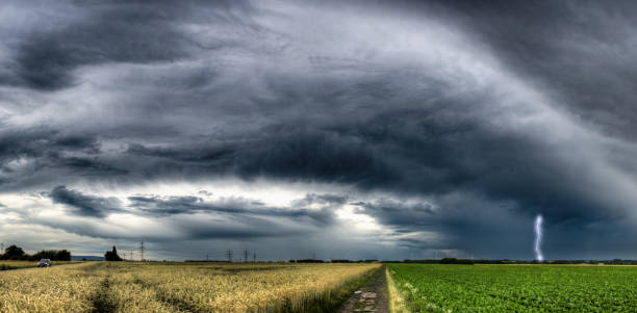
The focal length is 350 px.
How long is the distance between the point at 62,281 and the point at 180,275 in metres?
14.8

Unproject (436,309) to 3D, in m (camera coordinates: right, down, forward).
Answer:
(7.86, 10.18, 23.45)

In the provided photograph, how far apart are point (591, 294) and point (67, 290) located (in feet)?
145

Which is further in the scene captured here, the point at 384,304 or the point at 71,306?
the point at 384,304

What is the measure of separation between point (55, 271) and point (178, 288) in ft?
113

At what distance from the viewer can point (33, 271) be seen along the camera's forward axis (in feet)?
171

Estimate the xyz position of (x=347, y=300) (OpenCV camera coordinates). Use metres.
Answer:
(2.53, 12.70, 31.16)

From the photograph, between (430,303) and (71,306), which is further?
(430,303)

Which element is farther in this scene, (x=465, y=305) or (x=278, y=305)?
(x=465, y=305)

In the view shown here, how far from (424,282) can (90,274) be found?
150ft

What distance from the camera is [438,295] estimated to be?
100 feet

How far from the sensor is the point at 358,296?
33.9m

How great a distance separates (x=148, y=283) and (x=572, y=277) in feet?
215

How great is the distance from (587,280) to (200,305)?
58.1 m

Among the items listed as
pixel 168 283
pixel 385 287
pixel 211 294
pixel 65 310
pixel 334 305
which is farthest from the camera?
pixel 385 287

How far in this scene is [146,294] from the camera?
2222 centimetres

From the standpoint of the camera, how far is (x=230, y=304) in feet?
60.6

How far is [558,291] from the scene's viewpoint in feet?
116

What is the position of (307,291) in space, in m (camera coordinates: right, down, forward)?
(-0.80, 9.96, 25.94)

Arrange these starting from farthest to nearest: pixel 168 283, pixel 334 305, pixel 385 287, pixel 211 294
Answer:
pixel 385 287 > pixel 168 283 > pixel 334 305 > pixel 211 294

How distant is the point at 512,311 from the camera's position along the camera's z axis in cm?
2289

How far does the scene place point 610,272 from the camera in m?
75.4

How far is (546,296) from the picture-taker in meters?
31.4
